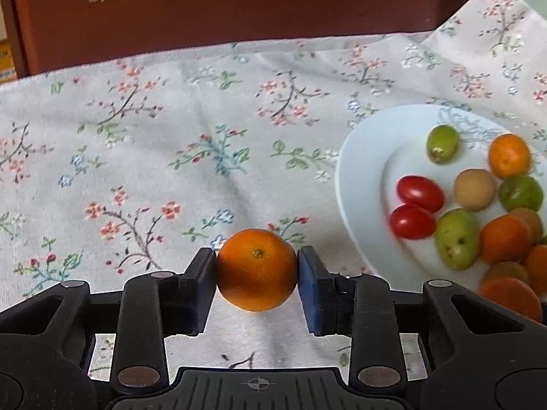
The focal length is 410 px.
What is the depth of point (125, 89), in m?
0.30
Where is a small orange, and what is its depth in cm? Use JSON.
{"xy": [258, 269], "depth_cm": 13.9}
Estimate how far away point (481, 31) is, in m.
0.36
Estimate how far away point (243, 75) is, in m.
0.31
